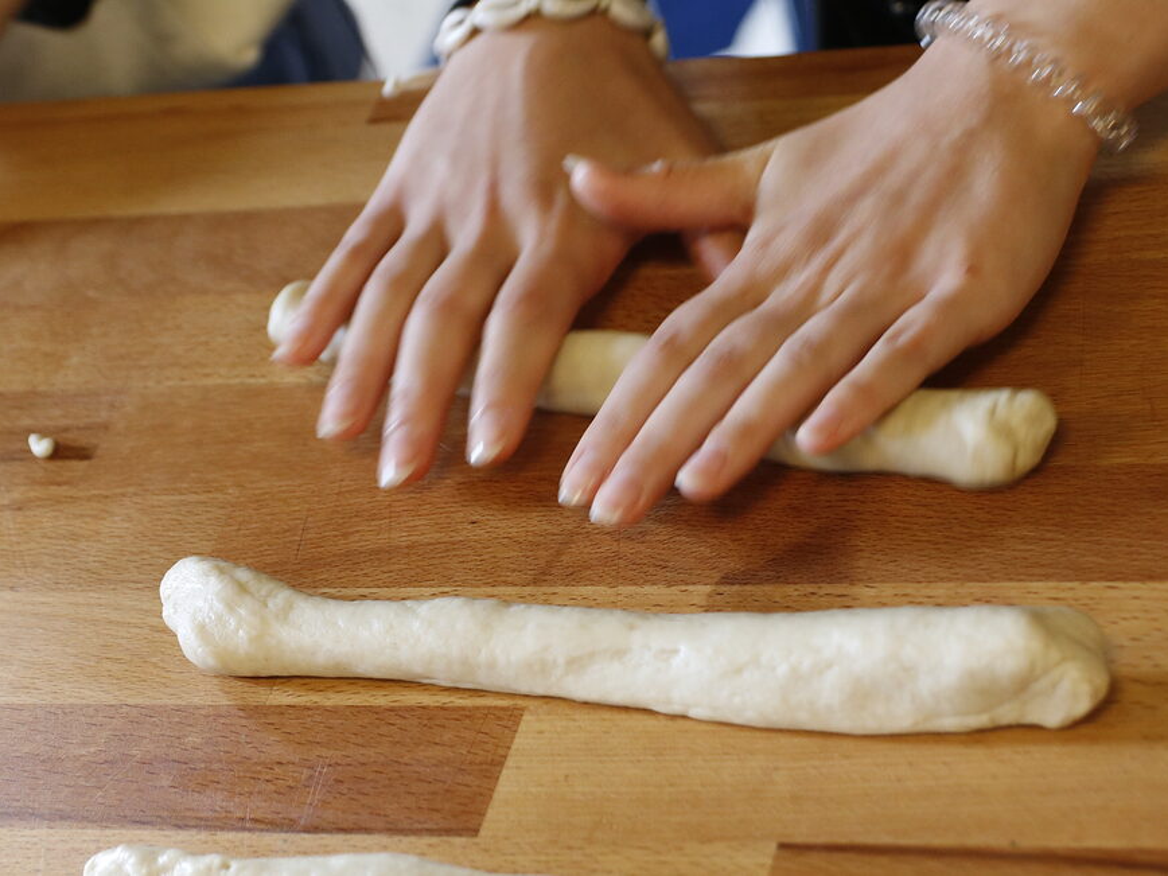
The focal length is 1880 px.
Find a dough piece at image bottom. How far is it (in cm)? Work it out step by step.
Pixel: (666, 655)
Endpoints: (167, 623), (1108, 680)
Size in pixels = √((1108 - 167)² + (680 - 623)²) = 943 px
Real size ≈ 25.0 cm
Distance from the camera = focal length · real size / size in pixels = 1880 · 25.0 / 943 = 49.8 cm
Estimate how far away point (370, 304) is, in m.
0.61
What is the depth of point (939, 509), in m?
0.54
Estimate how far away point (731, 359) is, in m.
0.55
